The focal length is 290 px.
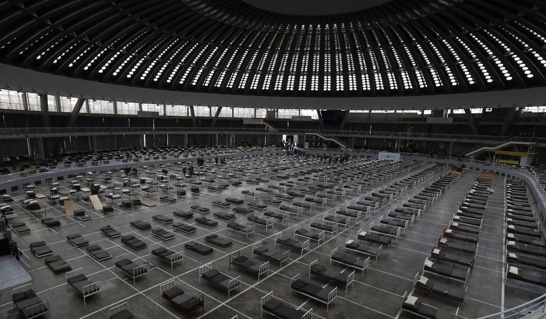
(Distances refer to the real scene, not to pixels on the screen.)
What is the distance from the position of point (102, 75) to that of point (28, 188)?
2734 cm

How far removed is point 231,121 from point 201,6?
42465mm

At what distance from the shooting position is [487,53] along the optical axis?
4162cm

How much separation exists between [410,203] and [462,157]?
119ft

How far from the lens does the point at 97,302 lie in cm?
1013

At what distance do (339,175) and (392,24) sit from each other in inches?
827

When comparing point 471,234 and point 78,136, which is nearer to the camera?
point 471,234

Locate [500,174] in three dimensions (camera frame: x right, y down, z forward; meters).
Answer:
(33.18, 2.15, 42.19)

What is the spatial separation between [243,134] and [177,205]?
4978cm

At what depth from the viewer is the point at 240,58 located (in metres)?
54.0

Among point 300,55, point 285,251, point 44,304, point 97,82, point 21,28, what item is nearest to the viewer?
point 44,304

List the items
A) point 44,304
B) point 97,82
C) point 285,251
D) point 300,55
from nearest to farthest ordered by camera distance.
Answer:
point 44,304 < point 285,251 < point 97,82 < point 300,55

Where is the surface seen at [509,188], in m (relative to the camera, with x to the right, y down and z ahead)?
(24.64, 3.01, 30.16)

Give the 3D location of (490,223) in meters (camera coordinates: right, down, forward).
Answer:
(14.96, 4.41, 19.89)

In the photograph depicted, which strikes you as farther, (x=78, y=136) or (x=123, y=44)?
(x=78, y=136)

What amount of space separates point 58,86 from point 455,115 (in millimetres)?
72352

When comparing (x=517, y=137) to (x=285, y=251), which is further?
(x=517, y=137)

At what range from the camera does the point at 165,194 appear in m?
25.1

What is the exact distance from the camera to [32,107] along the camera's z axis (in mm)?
44469

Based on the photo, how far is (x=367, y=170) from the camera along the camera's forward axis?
3944 centimetres

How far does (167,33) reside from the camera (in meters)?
38.2

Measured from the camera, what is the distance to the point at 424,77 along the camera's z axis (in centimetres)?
5378

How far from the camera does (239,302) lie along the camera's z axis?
1036cm
